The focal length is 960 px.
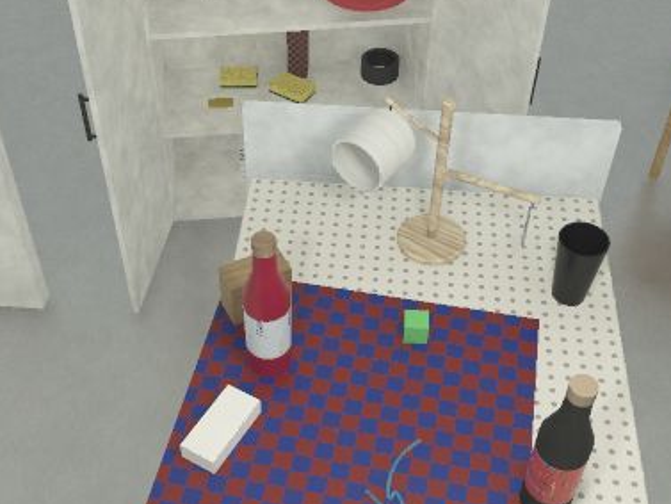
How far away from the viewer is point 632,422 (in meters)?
1.236

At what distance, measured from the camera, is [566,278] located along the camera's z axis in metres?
1.331

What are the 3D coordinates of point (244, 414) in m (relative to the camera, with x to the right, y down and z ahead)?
(-0.115, 0.204, 1.199)

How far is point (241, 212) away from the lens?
259.9 cm

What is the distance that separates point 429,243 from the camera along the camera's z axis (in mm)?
1435

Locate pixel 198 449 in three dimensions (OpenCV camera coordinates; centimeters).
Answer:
(-16.8, 24.2, 116.2)

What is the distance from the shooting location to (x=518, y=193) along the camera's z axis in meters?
1.286

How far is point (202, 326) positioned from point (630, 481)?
135.1cm

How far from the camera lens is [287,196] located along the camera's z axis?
1.521 m

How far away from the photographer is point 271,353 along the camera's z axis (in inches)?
48.71

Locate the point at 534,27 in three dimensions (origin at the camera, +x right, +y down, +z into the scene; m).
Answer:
(0.398, -0.448, 1.937)

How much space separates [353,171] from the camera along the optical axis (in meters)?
1.374

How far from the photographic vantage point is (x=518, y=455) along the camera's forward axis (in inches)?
47.19
